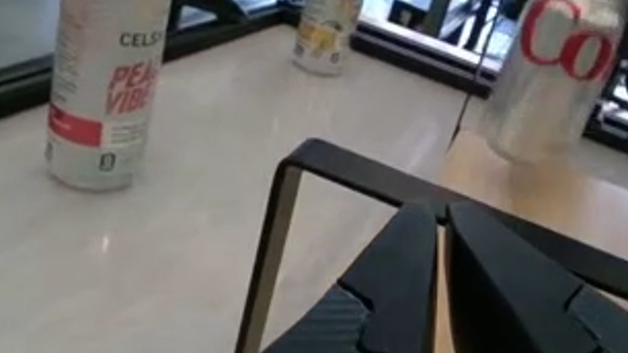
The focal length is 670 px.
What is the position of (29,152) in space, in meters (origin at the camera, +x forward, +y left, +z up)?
(0.454, 0.185, 0.017)

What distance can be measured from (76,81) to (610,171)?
0.536 metres

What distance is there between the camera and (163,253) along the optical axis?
15.86 inches

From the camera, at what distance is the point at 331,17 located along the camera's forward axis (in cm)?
66.0

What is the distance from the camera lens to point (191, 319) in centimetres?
36.5

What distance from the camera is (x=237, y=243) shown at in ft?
1.409

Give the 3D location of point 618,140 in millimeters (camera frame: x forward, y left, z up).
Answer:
(738, -353, 41)

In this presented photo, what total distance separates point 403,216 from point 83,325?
0.929 feet

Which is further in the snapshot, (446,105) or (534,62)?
(446,105)

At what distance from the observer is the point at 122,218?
1.386ft

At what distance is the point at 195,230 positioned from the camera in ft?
1.408

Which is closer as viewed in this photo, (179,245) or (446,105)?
(179,245)

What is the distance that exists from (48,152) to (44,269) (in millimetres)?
86

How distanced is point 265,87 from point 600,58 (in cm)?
34.7

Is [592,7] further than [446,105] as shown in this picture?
No

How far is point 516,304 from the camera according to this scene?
0.070m

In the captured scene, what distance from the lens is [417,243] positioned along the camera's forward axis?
0.088 meters

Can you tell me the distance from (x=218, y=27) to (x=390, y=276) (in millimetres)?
659

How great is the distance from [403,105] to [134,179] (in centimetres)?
32.8

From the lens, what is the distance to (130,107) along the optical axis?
0.403 meters

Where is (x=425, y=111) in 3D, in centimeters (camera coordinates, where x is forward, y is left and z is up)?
(70.1, -12.0, 6.9)
